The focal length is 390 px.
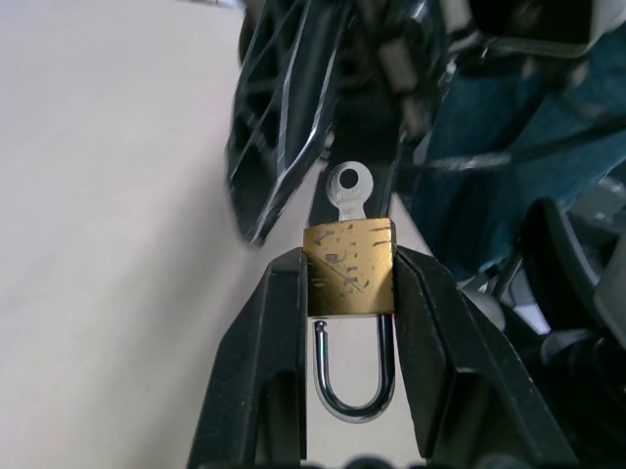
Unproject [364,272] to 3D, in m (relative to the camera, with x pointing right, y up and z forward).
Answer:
(0.012, -0.008, 0.091)

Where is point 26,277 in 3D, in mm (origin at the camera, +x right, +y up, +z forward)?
(-156, -22, 210)

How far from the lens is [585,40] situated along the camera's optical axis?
0.113m

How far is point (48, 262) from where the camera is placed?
0.718ft

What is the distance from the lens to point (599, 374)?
0.300m

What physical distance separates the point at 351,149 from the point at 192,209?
17.3 centimetres

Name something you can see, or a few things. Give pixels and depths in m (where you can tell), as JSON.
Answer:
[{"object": "brass padlock", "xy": [351, 269], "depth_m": 0.091}, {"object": "silvery shackle", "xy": [354, 375]}, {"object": "small silver key", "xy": [349, 189], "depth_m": 0.107}]

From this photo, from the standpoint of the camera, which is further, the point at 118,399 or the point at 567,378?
the point at 567,378

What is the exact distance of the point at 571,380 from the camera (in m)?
0.314

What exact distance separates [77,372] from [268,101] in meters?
0.169

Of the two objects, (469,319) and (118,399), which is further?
(118,399)

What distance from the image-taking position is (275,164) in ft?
0.296

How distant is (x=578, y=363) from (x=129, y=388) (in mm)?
339

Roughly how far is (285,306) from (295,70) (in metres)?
0.052

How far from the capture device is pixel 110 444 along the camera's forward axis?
169mm

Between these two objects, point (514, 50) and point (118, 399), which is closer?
point (514, 50)

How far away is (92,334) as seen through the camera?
0.199 metres

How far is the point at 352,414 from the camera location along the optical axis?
0.324 feet
